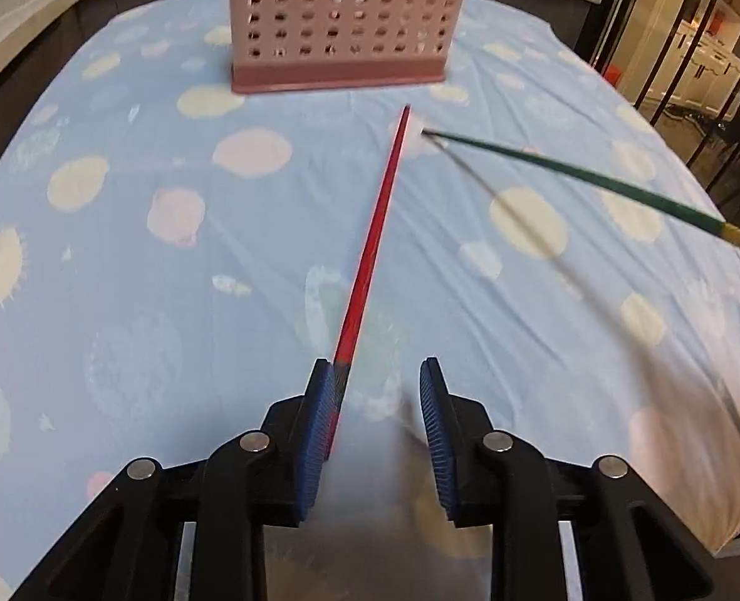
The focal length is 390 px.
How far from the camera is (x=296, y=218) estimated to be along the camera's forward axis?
0.192 m

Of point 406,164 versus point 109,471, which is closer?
point 109,471

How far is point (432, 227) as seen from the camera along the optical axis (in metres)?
0.200

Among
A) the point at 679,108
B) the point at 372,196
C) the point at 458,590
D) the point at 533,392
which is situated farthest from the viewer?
the point at 679,108

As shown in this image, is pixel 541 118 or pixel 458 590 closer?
pixel 458 590

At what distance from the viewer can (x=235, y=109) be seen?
238mm

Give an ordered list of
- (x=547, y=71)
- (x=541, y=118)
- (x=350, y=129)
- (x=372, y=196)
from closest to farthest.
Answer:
(x=372, y=196), (x=350, y=129), (x=541, y=118), (x=547, y=71)

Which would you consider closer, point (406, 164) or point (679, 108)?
point (406, 164)

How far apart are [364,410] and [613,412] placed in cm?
12.0

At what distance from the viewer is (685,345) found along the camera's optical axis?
0.589ft

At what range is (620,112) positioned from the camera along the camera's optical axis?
13.07 inches

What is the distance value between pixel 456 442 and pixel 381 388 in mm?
72

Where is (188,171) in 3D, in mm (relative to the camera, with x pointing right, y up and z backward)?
(-108, 75, -201)

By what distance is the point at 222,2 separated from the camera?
0.355 metres

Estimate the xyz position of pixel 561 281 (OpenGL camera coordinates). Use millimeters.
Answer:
(104, 9, -193)

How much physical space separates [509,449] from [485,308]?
108 mm

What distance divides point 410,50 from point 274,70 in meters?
0.109

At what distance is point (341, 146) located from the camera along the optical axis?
22.6 cm

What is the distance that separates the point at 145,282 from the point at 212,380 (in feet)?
0.203

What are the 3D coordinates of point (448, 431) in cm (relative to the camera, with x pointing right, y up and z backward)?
(1.9, -3.1, -8.7)

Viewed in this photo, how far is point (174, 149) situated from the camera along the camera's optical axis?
0.691 ft

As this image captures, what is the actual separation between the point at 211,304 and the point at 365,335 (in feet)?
0.230

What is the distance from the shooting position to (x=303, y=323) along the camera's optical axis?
16.4 centimetres
